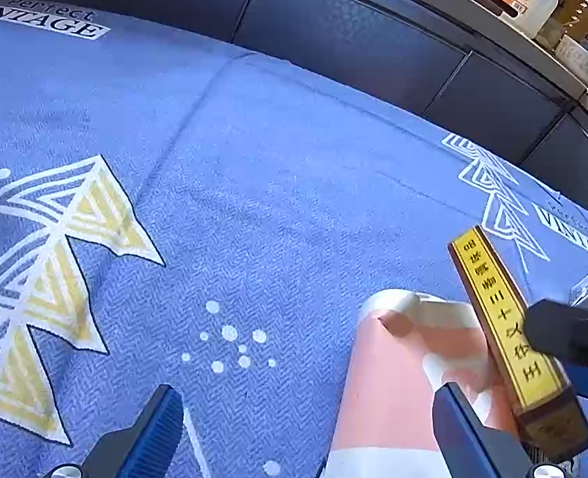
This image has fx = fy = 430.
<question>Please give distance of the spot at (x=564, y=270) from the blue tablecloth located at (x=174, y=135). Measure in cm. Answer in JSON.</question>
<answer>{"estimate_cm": 34.9}</answer>
